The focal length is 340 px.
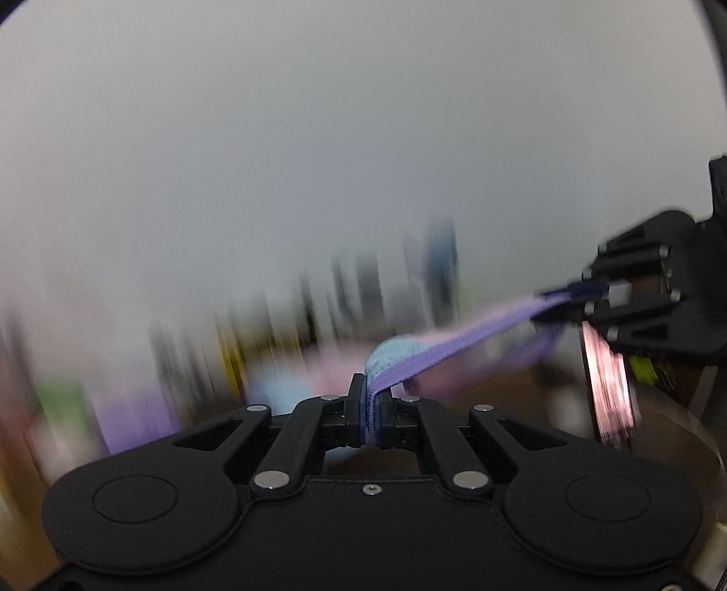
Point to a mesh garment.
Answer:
(400, 353)

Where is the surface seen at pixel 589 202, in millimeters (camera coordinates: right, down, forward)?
(726, -322, 936)

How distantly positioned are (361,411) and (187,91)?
73.6 centimetres

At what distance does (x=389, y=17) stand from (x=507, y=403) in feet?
2.802

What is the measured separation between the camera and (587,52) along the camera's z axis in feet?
2.450

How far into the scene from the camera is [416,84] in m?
0.676

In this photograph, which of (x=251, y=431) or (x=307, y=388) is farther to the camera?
(x=307, y=388)

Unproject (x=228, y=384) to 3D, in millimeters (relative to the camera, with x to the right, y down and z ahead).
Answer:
(-272, 163, 592)

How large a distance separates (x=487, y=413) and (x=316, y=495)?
5.5 centimetres

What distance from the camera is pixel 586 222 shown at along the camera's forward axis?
0.956 metres

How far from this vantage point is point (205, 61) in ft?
1.708

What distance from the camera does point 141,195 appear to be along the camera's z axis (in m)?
0.565

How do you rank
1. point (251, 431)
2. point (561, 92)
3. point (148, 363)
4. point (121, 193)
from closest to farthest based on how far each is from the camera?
1. point (251, 431)
2. point (121, 193)
3. point (148, 363)
4. point (561, 92)

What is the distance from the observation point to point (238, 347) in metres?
0.647

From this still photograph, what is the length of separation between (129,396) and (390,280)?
0.605 m

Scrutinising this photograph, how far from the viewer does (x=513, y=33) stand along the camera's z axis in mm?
683

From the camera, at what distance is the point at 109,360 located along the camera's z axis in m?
0.622

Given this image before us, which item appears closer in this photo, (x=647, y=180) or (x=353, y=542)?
(x=353, y=542)
